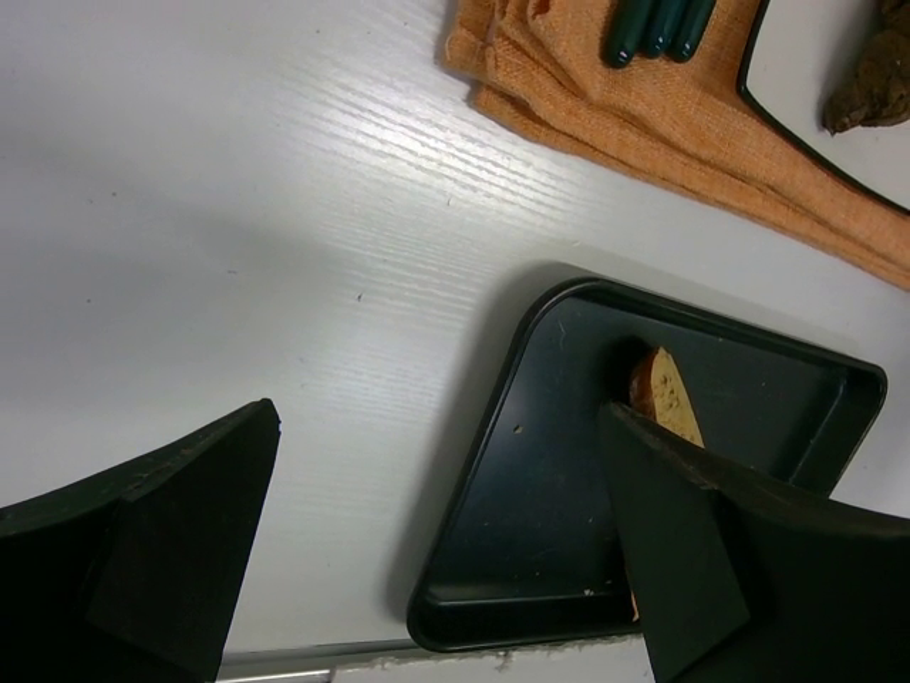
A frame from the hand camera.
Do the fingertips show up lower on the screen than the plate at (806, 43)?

yes

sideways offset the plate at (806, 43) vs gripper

right 17.8 cm

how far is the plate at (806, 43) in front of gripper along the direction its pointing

20.2 cm

